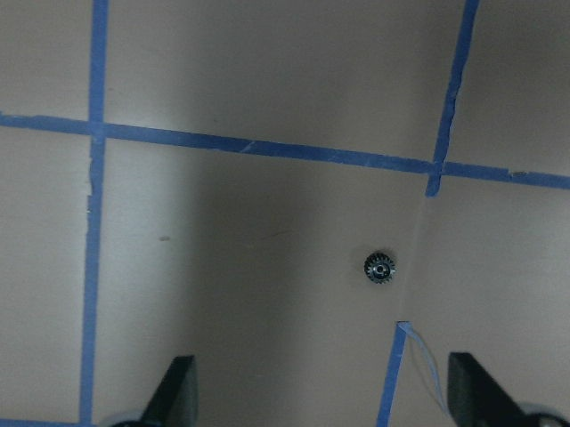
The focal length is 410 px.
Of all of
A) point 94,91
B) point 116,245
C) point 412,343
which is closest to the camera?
point 94,91

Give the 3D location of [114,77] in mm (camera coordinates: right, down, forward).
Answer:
(-115, -92, 276)

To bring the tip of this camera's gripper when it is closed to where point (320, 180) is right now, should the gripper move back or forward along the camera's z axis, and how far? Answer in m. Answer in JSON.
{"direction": "forward", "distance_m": 0.139}

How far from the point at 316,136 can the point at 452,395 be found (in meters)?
0.195

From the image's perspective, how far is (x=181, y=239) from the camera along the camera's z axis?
30.3cm

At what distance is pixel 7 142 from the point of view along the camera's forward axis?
0.921 feet

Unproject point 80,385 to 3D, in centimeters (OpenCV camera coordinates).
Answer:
(-16.3, 13.4, 32.4)

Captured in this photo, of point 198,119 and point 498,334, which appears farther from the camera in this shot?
point 498,334

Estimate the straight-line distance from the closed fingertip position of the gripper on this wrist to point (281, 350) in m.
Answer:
0.176

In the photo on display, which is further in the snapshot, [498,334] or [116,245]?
[498,334]

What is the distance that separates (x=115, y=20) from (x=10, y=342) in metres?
0.250

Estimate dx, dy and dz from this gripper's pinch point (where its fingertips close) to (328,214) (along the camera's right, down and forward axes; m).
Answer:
(0.018, -0.058, 0.145)

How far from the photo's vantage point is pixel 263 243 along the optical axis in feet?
1.009

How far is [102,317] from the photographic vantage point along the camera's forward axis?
313 mm

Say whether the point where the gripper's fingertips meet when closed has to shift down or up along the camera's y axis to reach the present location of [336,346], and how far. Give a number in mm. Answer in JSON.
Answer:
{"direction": "down", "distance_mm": 48}

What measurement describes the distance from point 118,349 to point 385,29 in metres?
0.305

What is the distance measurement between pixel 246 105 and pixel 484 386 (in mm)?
224

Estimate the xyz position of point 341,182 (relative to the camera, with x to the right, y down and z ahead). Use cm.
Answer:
(3.9, -2.4, 30.1)

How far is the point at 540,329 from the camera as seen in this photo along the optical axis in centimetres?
33.8

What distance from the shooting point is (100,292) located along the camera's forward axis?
1.012 ft

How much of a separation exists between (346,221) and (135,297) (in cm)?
16.9

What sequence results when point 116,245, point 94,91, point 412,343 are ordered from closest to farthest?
point 94,91
point 116,245
point 412,343

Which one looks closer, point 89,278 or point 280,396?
point 89,278

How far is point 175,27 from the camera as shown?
0.271m

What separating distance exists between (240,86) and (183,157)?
6.3cm

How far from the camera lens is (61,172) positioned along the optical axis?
11.30 inches

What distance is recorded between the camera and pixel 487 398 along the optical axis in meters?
0.116
